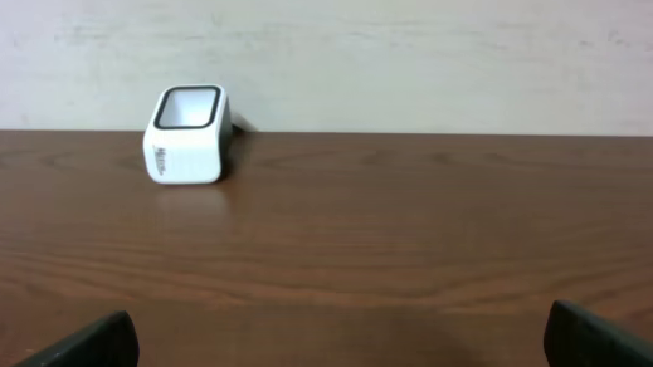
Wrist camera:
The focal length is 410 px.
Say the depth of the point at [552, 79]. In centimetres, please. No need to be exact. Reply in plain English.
Maybe 56 cm.
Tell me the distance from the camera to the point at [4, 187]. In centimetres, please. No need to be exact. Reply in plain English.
About 50 cm.
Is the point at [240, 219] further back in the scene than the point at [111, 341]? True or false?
true
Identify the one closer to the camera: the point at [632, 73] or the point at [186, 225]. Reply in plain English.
The closer one is the point at [186, 225].
